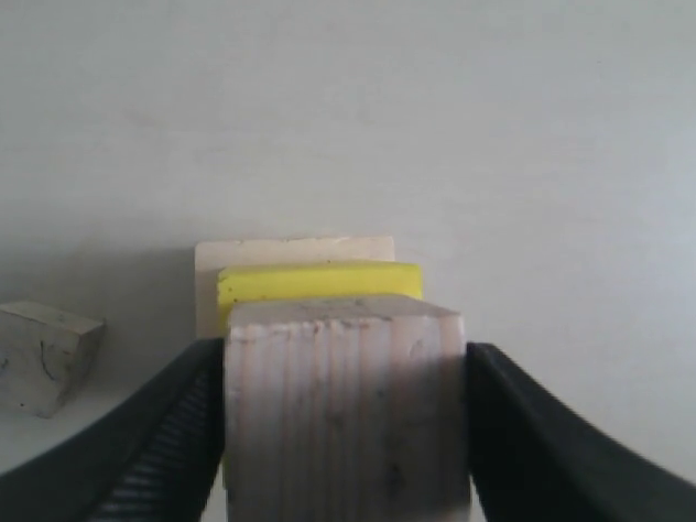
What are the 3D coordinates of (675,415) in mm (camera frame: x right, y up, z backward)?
(197, -93, -334)

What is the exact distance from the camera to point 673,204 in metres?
0.332

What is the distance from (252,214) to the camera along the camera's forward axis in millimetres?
292

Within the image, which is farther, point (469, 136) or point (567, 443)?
point (469, 136)

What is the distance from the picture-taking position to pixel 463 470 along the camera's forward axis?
11.2 centimetres

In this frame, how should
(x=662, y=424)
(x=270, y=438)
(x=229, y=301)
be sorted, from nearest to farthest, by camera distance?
1. (x=270, y=438)
2. (x=229, y=301)
3. (x=662, y=424)

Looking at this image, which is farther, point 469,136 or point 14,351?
point 469,136

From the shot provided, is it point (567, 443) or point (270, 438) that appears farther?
point (270, 438)

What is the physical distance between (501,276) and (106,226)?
0.715 ft

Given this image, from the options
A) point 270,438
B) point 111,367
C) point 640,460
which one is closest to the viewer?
point 640,460

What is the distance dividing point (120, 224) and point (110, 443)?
22.5 centimetres

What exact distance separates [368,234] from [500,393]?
0.209 meters

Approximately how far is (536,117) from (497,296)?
0.108 metres

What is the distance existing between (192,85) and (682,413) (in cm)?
34.2

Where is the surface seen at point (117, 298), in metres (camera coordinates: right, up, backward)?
(-0.119, -0.019, -0.281)

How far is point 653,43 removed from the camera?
12.92 inches

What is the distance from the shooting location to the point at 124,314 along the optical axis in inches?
11.10

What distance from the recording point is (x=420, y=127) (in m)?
0.306

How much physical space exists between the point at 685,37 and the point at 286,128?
253 mm

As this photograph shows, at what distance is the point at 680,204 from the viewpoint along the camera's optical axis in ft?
1.091

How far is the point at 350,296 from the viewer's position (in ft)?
0.500

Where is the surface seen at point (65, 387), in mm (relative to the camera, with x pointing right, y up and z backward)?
(-125, -56, -245)

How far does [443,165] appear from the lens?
0.309 meters
